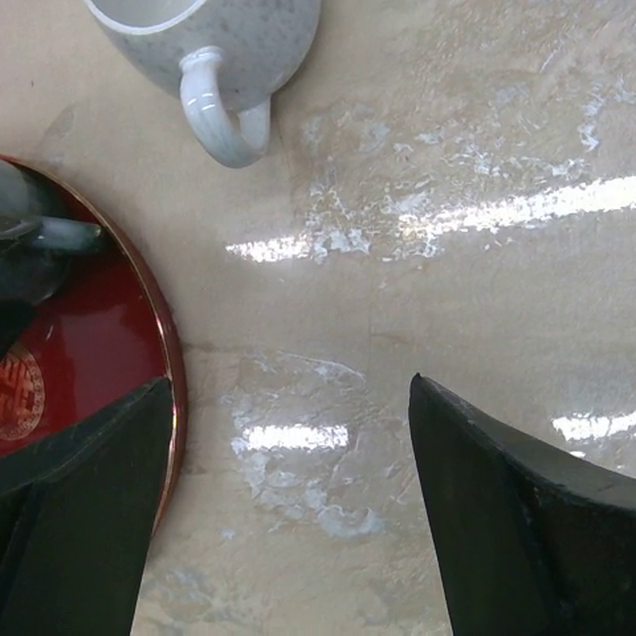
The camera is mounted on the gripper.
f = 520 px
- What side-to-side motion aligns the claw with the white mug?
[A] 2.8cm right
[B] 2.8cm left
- [B]
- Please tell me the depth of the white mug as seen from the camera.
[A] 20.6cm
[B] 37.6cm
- [A]
